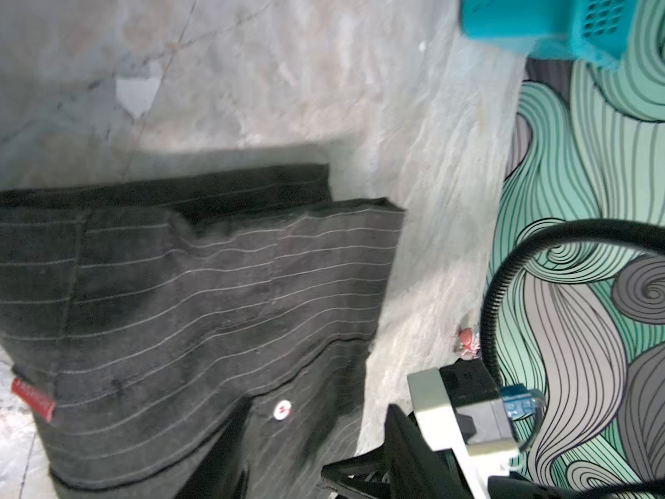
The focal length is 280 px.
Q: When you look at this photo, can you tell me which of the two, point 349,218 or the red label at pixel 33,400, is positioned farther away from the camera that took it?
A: Point 349,218 is the farther one.
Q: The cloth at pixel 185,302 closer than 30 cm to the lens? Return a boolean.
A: true
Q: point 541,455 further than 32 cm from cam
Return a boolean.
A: true
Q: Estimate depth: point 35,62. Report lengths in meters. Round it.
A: That's 0.10 m.
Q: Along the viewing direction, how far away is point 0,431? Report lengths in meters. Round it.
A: Approximately 0.11 m.
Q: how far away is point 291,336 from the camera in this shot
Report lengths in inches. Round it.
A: About 7 in.
